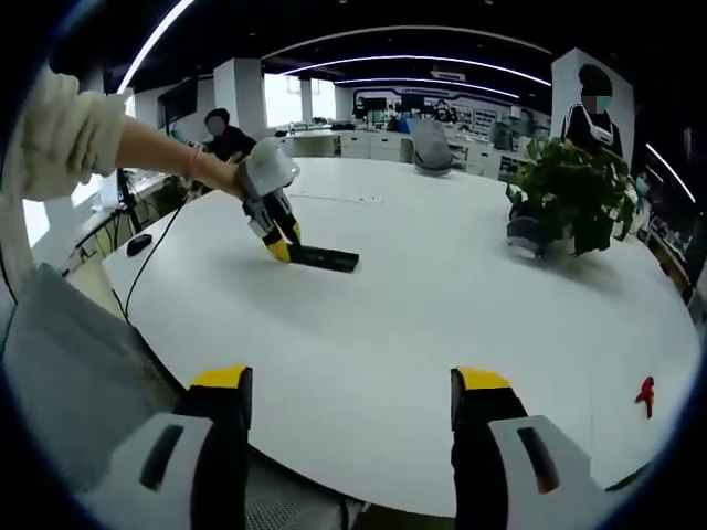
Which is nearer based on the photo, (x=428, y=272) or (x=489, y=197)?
(x=428, y=272)

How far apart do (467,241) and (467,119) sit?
5.36 m

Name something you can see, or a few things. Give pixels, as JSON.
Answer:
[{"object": "potted green plant", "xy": [574, 193]}]

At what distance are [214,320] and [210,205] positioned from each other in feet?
1.89

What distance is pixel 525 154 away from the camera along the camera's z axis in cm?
204.7

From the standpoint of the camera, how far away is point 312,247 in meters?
0.41

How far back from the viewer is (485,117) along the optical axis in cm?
383.3

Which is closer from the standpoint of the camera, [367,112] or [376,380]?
[376,380]

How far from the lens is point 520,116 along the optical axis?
311.5cm

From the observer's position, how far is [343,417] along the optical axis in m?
0.20

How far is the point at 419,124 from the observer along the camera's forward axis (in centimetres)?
134.9

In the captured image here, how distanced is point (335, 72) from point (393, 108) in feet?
6.02

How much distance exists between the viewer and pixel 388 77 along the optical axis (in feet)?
14.08

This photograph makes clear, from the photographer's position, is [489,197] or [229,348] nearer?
[229,348]

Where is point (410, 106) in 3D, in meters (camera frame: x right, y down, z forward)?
(1.288, -3.443, 4.072)

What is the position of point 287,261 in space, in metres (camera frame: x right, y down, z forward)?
(-0.112, -0.008, 0.403)

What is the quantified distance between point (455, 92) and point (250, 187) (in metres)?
5.90

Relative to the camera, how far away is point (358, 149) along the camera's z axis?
253.4cm
